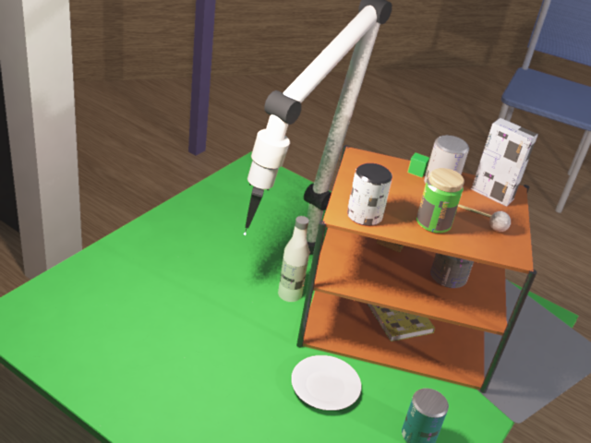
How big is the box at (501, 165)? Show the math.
True size: about 17.5 cm
Edges: (489, 198), (516, 126)
Size in the image = sqrt((516 - 489)^2 + (198 - 126)^2) = 77 px
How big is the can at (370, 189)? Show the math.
True size: about 12.7 cm
Edges: (362, 225), (376, 163)
Size in the image = sqrt((376 - 362)^2 + (225 - 163)^2) = 64 px
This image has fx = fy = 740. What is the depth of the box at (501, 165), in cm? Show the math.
Depth = focal length * true size / size in the image = 740 * 17.5 / 77 = 168.2 cm
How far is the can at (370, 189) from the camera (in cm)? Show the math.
Depth = focal length * true size / size in the image = 740 * 12.7 / 64 = 146.8 cm
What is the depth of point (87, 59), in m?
3.797
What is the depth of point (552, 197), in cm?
354.3
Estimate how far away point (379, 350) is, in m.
1.727
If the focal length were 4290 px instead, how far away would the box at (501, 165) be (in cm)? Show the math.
Depth = focal length * true size / size in the image = 4290 * 17.5 / 77 = 975.0 cm
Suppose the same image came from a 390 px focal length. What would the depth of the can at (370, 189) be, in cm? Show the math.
Depth = focal length * true size / size in the image = 390 * 12.7 / 64 = 77.4 cm
